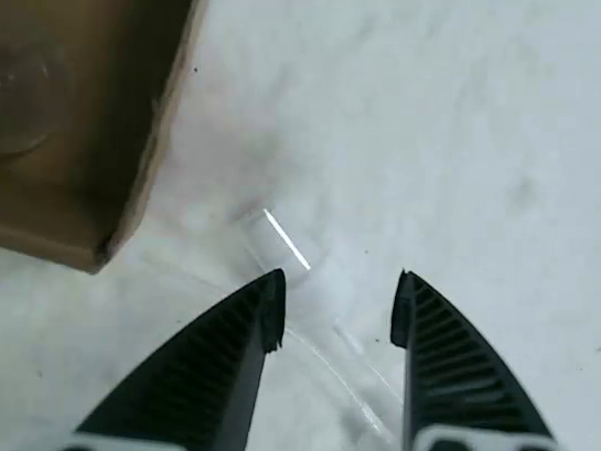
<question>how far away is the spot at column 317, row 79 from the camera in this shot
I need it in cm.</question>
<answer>17.0 centimeters</answer>
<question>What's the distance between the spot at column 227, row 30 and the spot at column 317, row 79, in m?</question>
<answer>0.033 meters</answer>
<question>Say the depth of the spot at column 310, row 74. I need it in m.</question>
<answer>0.169 meters</answer>
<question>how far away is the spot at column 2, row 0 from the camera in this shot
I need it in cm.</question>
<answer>15.0 centimeters</answer>
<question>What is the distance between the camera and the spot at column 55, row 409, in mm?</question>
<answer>167 millimeters</answer>
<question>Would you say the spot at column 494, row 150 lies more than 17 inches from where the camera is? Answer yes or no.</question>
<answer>no</answer>
